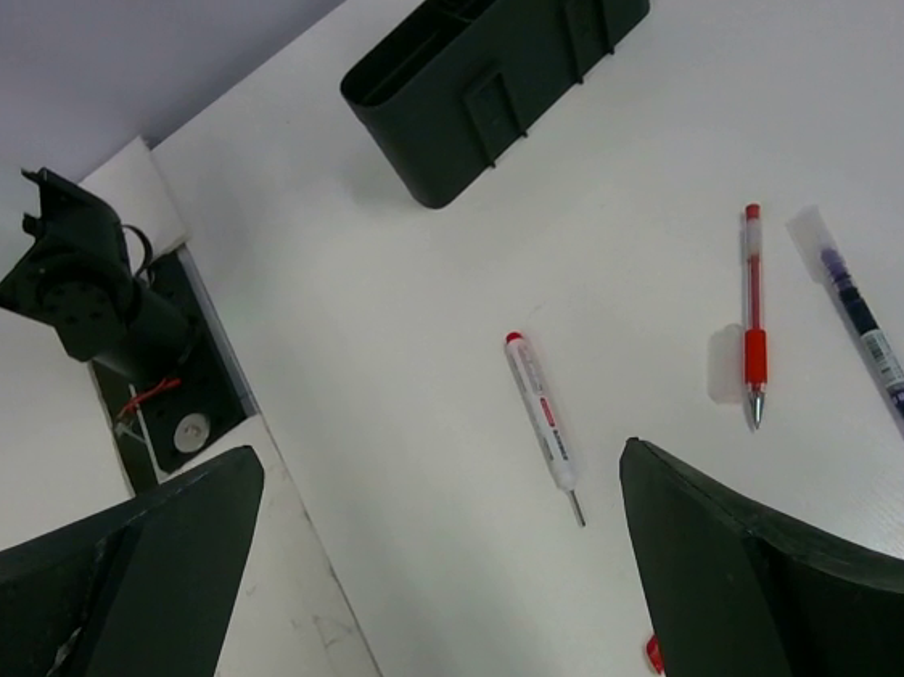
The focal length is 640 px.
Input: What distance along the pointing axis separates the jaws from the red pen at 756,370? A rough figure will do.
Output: approx. 0.13 m
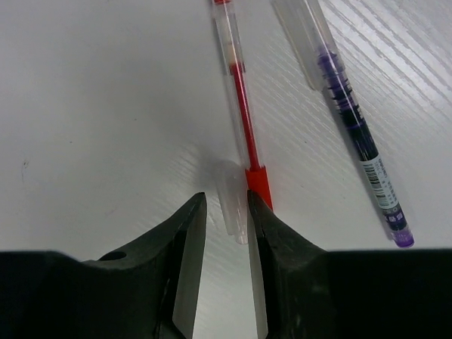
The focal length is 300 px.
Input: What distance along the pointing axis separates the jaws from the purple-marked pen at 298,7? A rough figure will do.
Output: approx. 0.05 m
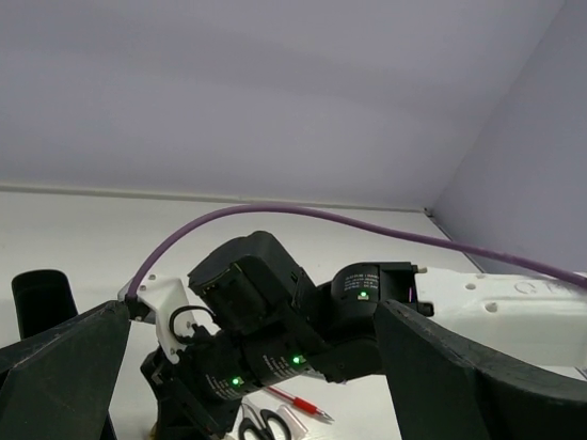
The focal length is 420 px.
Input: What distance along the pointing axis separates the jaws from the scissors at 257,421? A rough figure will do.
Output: approx. 0.08 m
